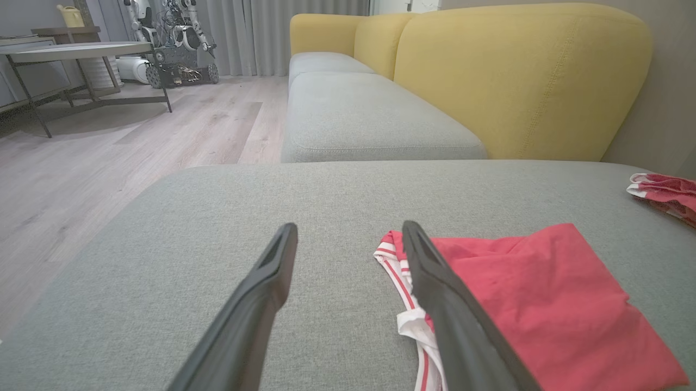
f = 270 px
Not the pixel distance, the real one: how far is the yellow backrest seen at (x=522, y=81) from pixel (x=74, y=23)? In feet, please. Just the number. 10.4
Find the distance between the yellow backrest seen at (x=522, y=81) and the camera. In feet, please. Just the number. 2.1
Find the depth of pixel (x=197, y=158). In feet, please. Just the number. 4.3
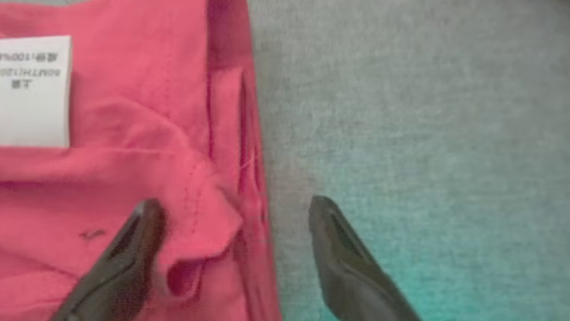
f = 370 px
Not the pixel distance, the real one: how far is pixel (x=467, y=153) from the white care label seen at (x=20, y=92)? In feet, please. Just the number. 0.4
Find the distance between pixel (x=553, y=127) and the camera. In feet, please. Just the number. 0.4
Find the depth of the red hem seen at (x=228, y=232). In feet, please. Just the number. 0.3
